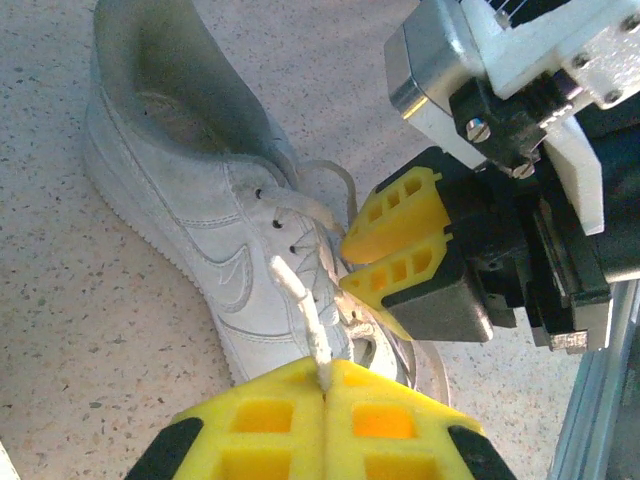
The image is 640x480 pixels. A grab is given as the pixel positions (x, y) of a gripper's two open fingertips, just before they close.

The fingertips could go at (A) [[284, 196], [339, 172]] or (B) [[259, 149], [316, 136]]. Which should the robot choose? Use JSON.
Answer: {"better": "A", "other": "misses"}

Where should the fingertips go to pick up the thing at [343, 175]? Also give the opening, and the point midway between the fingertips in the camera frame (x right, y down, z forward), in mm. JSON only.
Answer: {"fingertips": [[300, 195], [333, 181]], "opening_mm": 32, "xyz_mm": [-2, -36, 276]}

